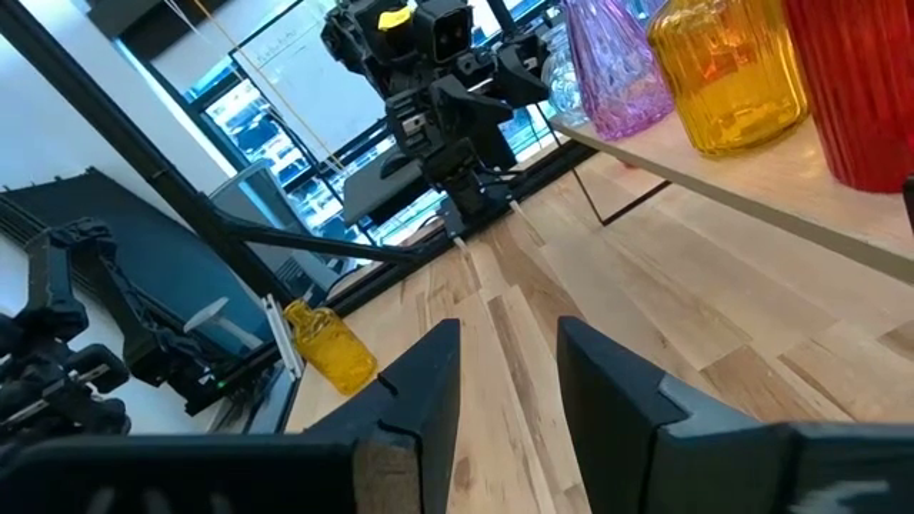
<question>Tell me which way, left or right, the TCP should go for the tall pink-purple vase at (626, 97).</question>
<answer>Easy: right.</answer>
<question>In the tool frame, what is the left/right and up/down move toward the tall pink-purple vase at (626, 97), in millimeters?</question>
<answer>The gripper should go 103 millimeters to the right and 48 millimeters up.</answer>
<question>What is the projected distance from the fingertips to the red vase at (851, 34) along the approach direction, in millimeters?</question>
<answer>66 millimeters more.</answer>
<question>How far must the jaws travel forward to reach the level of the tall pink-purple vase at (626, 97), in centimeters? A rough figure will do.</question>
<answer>About 25 centimeters along the axis.</answer>
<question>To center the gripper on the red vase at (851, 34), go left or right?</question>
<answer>Right.</answer>
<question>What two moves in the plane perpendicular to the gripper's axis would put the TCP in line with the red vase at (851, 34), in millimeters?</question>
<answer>To center the red vase at (851, 34) on the tool axis, the gripper moves 111 millimeters to the right and 71 millimeters up.</answer>
